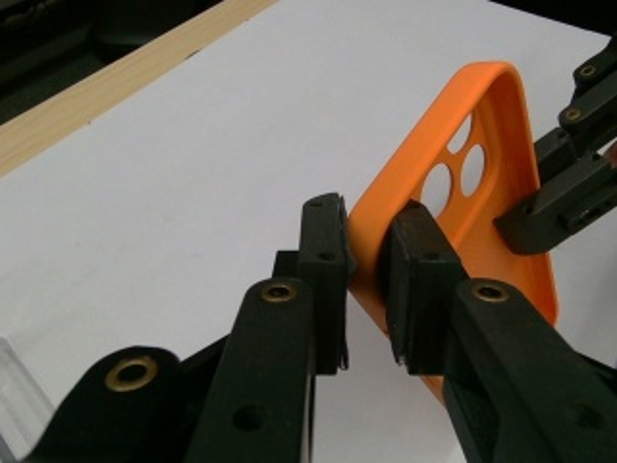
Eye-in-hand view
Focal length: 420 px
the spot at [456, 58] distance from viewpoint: 0.401 meters
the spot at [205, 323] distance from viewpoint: 0.263 meters
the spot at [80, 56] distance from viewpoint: 1.648 meters
